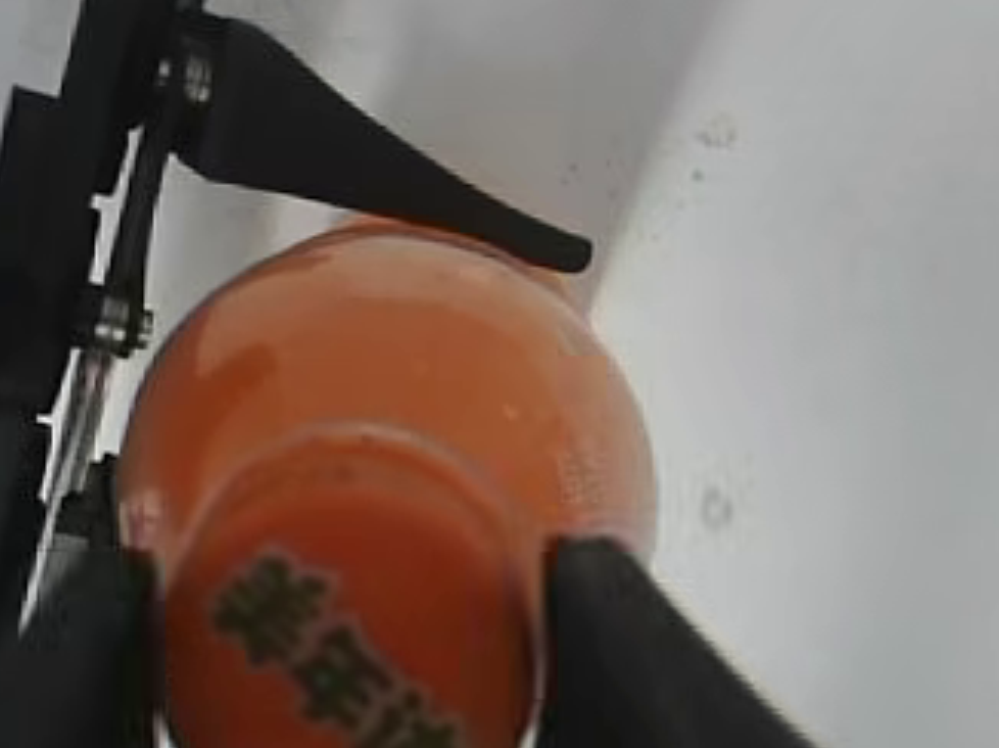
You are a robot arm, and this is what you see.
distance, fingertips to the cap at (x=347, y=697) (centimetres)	0.9
